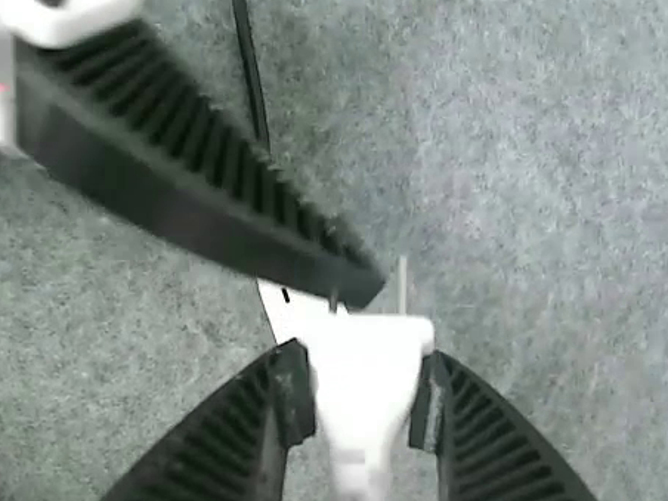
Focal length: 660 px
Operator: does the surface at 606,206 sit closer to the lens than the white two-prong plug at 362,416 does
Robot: no
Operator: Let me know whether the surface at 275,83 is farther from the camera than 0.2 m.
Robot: yes
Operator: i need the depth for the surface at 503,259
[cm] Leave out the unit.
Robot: 30.0
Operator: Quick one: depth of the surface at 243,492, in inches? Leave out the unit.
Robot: 3.6
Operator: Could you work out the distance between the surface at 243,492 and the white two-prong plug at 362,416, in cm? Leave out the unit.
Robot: 3.0
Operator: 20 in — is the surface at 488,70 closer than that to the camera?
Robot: yes
